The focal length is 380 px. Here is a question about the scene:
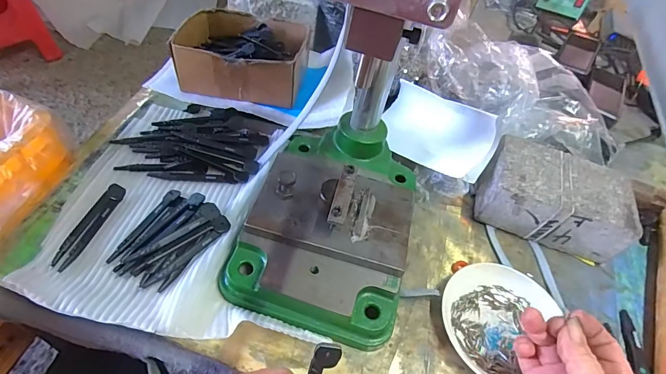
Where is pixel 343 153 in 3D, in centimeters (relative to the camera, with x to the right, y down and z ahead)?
(1.1, -3.9, 44.7)

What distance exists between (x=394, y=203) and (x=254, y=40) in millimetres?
296

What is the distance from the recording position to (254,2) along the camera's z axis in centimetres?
56.3

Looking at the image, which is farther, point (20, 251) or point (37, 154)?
point (37, 154)

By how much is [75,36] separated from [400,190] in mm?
1340

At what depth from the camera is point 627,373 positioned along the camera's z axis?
0.280m

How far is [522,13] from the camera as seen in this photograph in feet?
2.564

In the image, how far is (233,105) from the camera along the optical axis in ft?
1.607

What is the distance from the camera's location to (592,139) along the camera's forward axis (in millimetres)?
512

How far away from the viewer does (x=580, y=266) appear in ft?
1.480

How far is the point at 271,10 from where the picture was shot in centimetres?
57.0

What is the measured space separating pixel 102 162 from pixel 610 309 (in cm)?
57.4

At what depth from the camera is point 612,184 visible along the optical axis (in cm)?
44.1

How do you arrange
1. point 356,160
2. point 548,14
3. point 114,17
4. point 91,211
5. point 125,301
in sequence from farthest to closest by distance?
point 114,17, point 548,14, point 356,160, point 91,211, point 125,301

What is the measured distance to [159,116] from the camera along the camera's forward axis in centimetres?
47.6

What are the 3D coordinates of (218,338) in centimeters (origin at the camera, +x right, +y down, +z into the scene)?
(-9.5, 12.6, 31.4)

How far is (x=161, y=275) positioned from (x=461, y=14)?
0.443 meters

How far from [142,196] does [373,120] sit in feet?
0.857

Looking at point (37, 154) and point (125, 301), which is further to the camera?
point (37, 154)

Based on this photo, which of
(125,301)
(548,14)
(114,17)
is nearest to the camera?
(125,301)

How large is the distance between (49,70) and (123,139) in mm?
1021

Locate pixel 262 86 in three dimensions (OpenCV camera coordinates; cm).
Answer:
(-9.0, -12.7, 48.4)

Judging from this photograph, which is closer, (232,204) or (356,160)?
(232,204)
